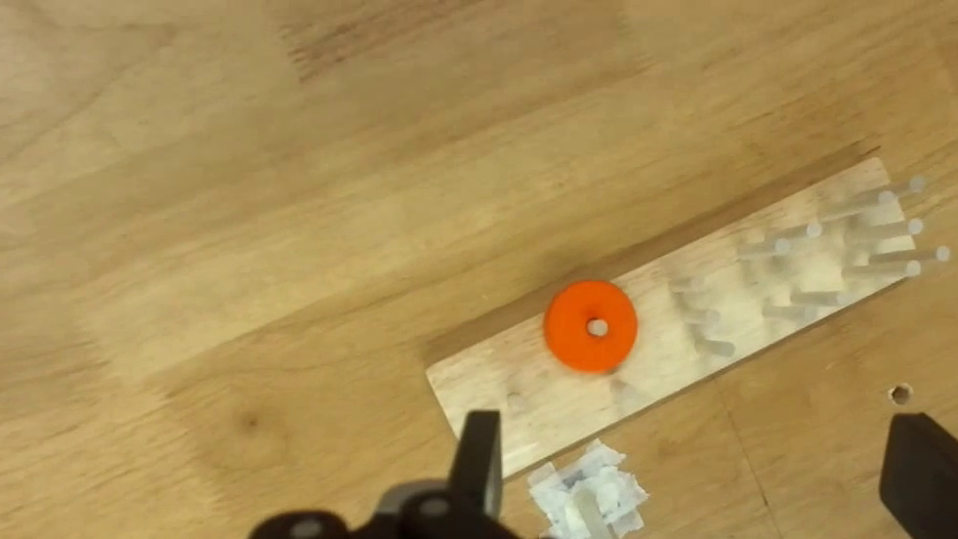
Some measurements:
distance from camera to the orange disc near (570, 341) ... 29 cm
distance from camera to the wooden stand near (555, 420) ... 29 cm
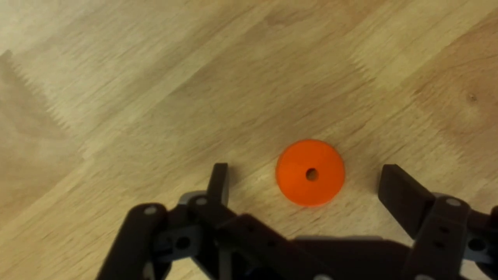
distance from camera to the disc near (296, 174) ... 15 cm
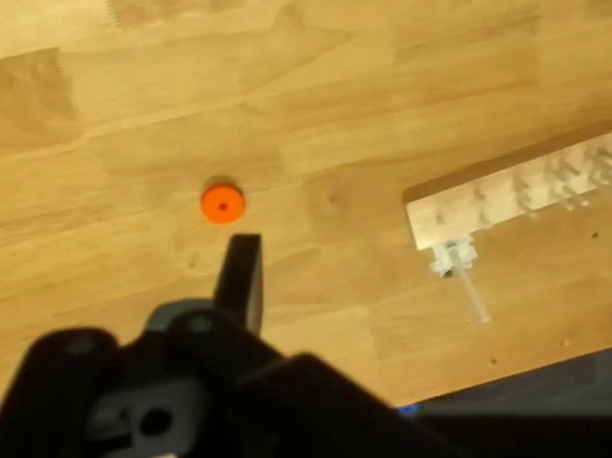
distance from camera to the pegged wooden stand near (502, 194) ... 64 cm
